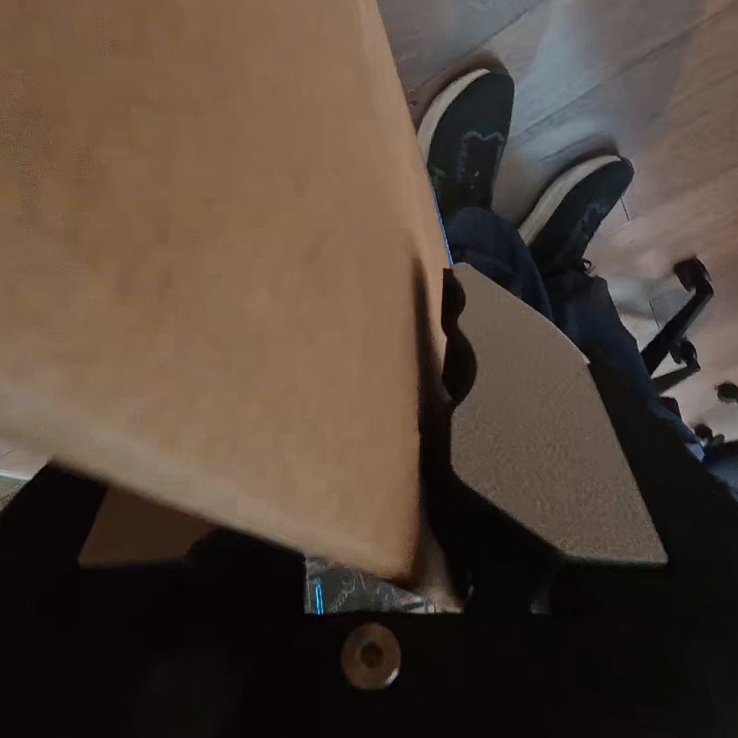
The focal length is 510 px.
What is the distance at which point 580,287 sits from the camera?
739mm

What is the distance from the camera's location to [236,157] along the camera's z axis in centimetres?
6.4

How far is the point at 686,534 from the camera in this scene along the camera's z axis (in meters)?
0.067

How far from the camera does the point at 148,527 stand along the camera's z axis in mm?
69

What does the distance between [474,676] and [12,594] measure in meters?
0.052

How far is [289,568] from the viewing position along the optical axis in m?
0.067

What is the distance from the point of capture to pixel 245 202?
0.208 feet

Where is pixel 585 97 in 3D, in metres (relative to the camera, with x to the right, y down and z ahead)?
(0.317, -0.399, 0.695)

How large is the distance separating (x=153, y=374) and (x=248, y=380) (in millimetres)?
12

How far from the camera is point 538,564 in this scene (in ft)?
0.217

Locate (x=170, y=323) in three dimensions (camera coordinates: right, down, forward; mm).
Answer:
(-19, -5, 49)

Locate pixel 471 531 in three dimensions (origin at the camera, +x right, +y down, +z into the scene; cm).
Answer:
(1.4, 2.2, 7.3)

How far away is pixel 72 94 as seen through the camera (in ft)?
0.144

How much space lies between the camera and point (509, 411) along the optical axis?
0.277ft
